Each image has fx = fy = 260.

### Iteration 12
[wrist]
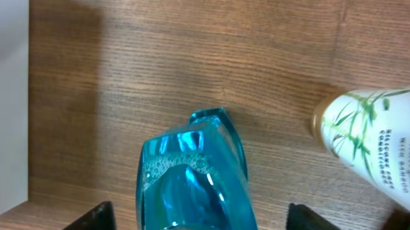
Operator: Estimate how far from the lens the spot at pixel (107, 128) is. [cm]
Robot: 21.6 cm

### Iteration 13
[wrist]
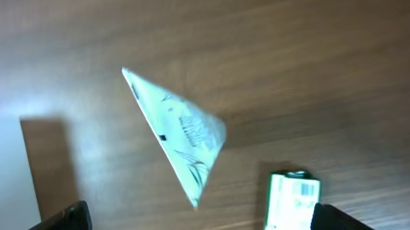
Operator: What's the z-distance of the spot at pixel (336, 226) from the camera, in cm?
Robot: 7.8 cm
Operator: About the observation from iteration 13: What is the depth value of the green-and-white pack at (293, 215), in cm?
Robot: 29.0 cm
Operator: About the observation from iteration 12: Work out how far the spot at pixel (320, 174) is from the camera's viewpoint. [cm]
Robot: 20.2 cm
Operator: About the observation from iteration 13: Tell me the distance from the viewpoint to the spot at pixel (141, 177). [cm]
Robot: 34.1 cm
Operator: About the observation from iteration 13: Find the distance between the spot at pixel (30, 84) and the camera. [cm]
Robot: 37.0 cm
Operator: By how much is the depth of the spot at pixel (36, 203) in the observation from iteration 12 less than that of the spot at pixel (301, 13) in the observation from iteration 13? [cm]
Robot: 10.0 cm
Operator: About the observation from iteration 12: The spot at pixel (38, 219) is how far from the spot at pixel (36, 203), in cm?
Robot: 1.5 cm
